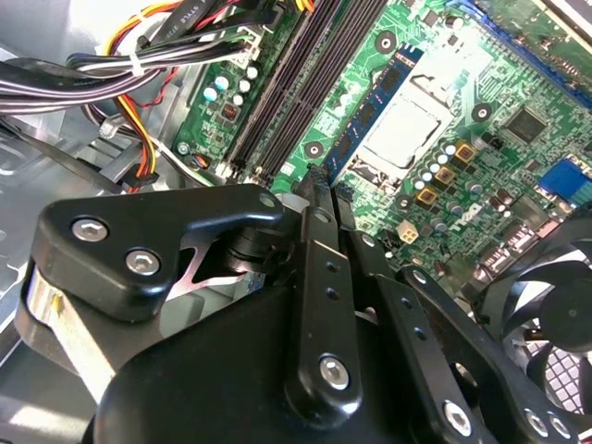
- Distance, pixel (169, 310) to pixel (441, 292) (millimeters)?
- Approximately 216 mm.
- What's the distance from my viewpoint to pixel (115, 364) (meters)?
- Approximately 0.062 m.
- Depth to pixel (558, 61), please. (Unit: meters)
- Approximately 0.174 m.
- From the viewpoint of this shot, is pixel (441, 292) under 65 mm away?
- No.
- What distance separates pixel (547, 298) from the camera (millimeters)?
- Approximately 195 mm.
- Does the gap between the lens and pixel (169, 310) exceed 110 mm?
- Yes.
